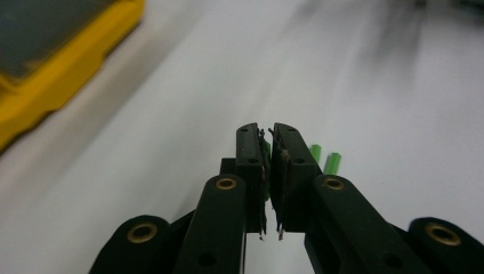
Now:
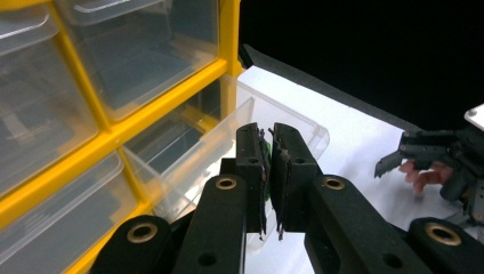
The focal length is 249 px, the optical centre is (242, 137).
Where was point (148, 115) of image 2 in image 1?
out of view
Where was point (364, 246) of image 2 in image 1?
on the gripper
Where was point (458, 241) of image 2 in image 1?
on the gripper
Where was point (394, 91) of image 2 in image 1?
out of view
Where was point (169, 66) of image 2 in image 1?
out of view
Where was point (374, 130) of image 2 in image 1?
out of view
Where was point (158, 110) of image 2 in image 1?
out of view
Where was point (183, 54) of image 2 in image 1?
out of view
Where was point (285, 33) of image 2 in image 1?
out of view
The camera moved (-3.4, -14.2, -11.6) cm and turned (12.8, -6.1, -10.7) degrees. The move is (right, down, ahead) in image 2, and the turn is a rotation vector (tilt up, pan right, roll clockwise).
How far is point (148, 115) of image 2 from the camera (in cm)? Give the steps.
Same point in image 1: out of view, so can't triangulate
Depth by eye ≈ 18.2 cm
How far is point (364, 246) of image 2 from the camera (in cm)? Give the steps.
Same point in image 1: it moves with the camera, so can't triangulate
Depth by eye ≈ 5.0 cm
